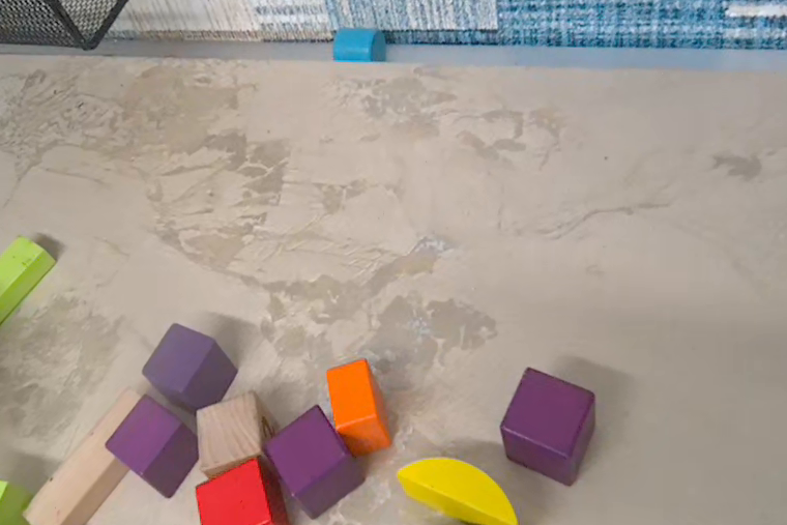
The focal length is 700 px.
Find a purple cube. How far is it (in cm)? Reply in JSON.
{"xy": [553, 411], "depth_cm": 28.4}
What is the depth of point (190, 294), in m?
0.418
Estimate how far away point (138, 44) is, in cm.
63.2
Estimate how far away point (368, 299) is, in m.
0.379
